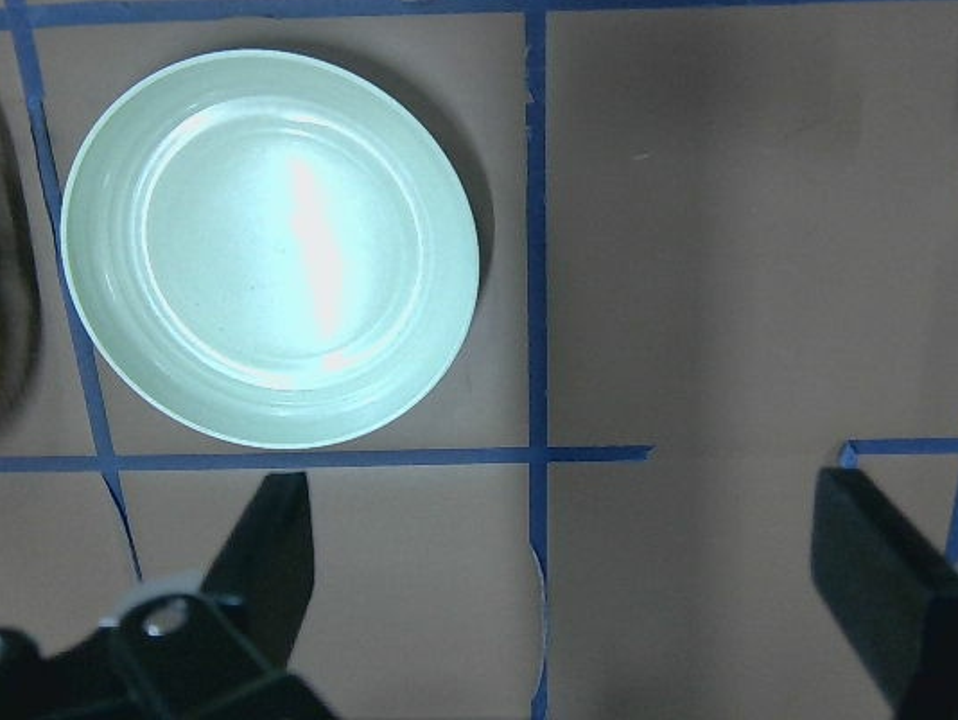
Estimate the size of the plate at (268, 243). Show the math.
Real size: about 19.6 cm
Opposite edges: (61, 249), (478, 249)
Apparent size = 478 - 61 = 417 px
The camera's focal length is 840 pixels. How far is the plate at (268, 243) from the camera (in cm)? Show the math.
Distance = focal length * real size / apparent size = 840 * 19.6 / 417 = 39.5 cm
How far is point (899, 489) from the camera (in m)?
0.467
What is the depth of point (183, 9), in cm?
38.2
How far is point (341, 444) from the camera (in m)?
0.458
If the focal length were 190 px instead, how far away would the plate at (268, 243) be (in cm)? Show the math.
Distance = focal length * real size / apparent size = 190 * 19.6 / 417 = 8.9 cm
